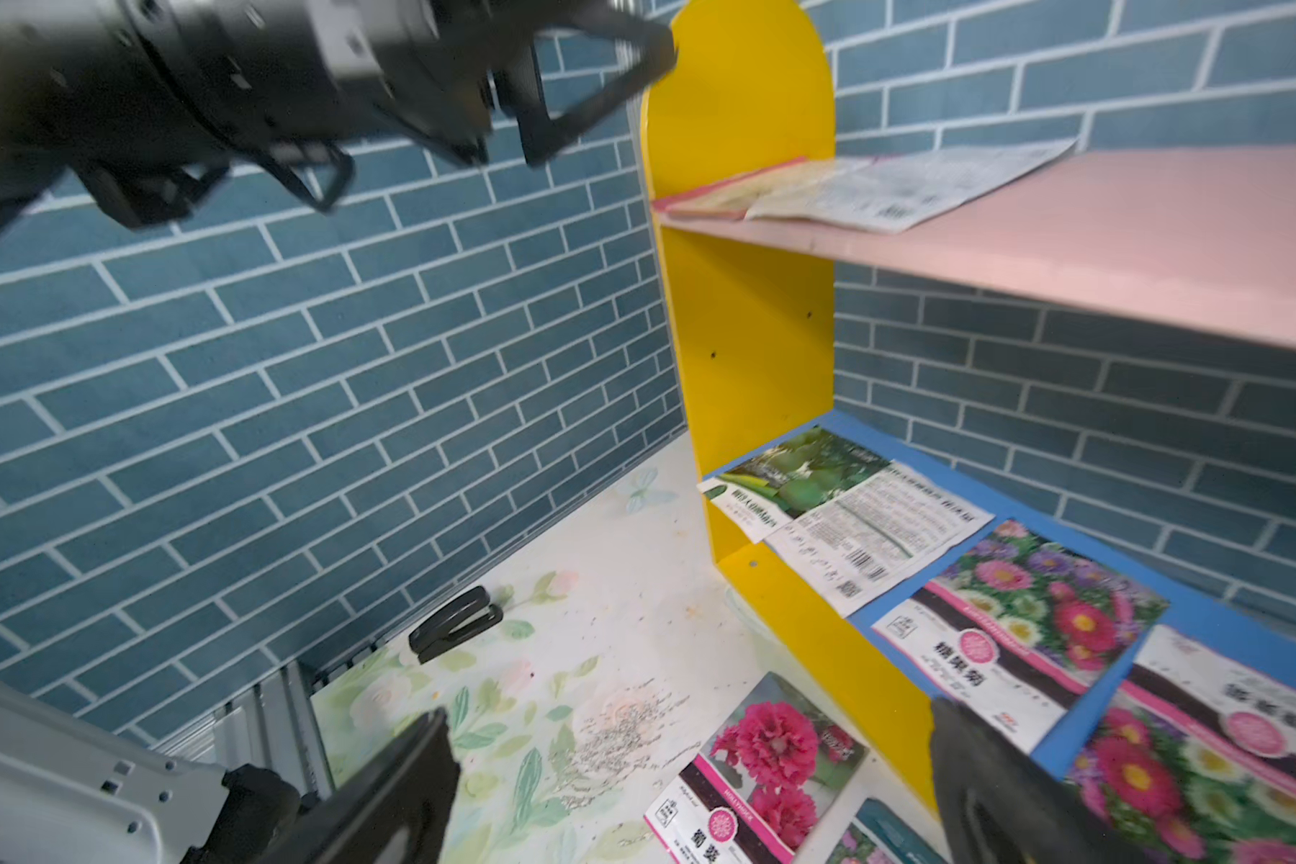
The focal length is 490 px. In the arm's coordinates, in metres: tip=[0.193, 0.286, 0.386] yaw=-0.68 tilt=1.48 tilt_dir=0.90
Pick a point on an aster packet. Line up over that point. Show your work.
Aster packet: at (741, 808)
Spot straight below the gripper: below the image
Offset right in the image ≈ -0.008 m
Offset up in the image ≈ 0.153 m
Image right, in the arm's axes = (cos(yaw), sin(yaw)) = (cos(-0.68), sin(-0.68)) = (0.778, -0.629)
Image up, in the arm's axes = (-sin(yaw), cos(yaw)) = (0.629, 0.778)
Move = offset right * image right + offset up * image up = -0.008 * (0.778, -0.629) + 0.153 * (0.629, 0.778) = (0.090, 0.124) m
Target = tip + move = (0.193, 0.286) + (0.090, 0.124) = (0.283, 0.410) m
Distance to move = sqrt(0.090^2 + 0.124^2) = 0.153 m
Already lined up (within 0.02 m)? 0.153 >= 0.02, so no
